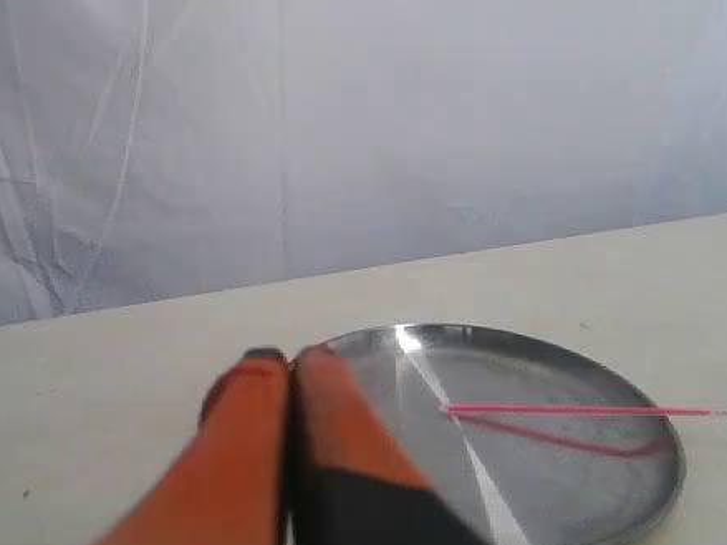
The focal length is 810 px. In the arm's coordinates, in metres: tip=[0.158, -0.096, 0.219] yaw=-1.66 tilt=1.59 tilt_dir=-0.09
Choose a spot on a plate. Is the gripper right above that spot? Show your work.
Plate: at (537, 514)
Where the gripper would land: below the picture
Gap right in the picture: about 0.147 m
Gap up in the picture: about 0.269 m
Picture right, in the arm's axes = (cos(yaw), sin(yaw)) = (cos(-1.66), sin(-1.66)) = (-0.089, -0.996)
Picture up, in the arm's axes = (-sin(yaw), cos(yaw)) = (0.996, -0.089)
Move = gap right * picture right + gap up * picture up = 0.147 * (-0.089, -0.996) + 0.269 * (0.996, -0.089) = (0.255, -0.170) m
Goal = tip + move = (0.158, -0.096) + (0.255, -0.170) = (0.413, -0.266) m
Length of the move = sqrt(0.255^2 + (-0.170)^2) = 0.306 m
Lined up (within 0.02 m)? 0.306 >= 0.02, so no
